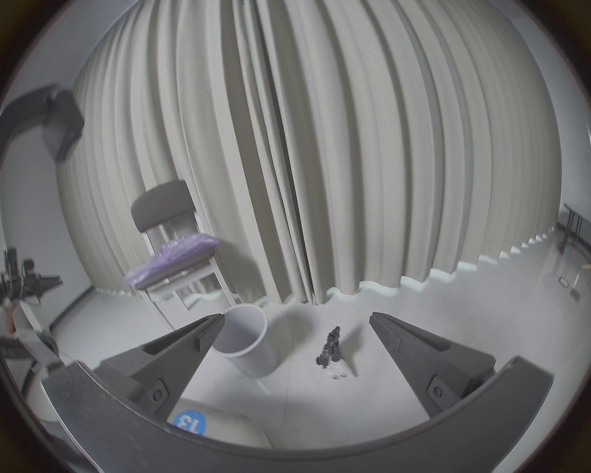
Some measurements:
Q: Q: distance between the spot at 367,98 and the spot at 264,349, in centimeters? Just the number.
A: 97
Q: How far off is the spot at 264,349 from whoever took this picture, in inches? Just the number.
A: 18
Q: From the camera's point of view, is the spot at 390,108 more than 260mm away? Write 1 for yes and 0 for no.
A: 1
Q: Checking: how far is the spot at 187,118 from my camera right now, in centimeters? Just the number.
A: 50
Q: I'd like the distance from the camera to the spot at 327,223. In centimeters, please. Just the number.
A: 70
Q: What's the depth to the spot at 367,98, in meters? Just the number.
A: 0.45
